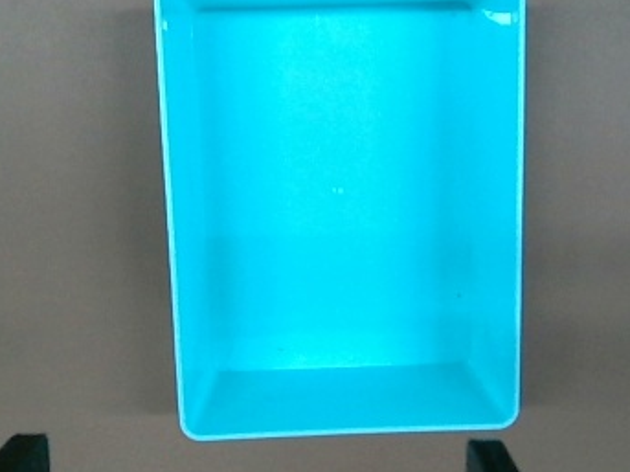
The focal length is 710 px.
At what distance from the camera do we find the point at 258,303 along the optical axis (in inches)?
22.86

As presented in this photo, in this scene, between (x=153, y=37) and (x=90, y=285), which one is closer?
(x=153, y=37)

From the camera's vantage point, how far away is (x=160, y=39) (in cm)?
43.5

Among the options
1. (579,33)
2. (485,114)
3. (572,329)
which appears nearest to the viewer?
(485,114)

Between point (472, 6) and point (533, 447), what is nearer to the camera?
point (472, 6)

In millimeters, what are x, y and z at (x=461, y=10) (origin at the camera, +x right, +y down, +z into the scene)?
(112, -172, 533)

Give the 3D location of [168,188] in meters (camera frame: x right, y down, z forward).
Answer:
(-0.094, -0.031, 0.455)

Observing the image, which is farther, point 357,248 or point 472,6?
point 357,248

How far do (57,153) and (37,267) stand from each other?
0.094 m

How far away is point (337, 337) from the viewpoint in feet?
1.927

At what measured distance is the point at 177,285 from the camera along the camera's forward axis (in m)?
0.471

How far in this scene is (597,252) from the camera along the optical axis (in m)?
0.581

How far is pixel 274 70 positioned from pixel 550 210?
9.72 inches

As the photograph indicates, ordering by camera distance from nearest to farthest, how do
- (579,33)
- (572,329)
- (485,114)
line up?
(485,114)
(579,33)
(572,329)

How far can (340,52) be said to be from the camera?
54.2cm

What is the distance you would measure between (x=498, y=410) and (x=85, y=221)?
34.6cm

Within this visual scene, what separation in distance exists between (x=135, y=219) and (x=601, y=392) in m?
0.413

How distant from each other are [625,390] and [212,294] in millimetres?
356

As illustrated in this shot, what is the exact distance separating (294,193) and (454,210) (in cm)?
12.7

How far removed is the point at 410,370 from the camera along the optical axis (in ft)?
1.922

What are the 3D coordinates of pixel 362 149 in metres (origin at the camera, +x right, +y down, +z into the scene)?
(0.037, -0.068, 0.557)

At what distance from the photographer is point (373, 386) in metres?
0.558

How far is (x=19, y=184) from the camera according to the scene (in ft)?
1.836
